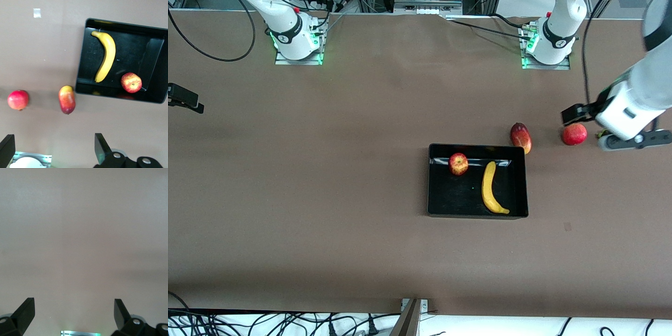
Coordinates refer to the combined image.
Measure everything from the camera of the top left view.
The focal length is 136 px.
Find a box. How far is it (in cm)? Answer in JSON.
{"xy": [133, 46], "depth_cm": 51.2}
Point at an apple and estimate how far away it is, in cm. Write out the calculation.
Position in the image: (131, 82)
Endpoints: (123, 74), (138, 90)
Size in the image = √((138 - 123)² + (90 - 74)²) = 22 px
True size ≈ 7.8 cm
Depth = focal length · true size / size in the image = 136 · 7.8 / 22 = 48.2 cm
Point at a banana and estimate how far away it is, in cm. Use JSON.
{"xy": [105, 55], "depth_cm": 49.9}
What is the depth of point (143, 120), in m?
0.614
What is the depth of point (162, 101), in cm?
46.4
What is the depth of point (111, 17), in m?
0.485
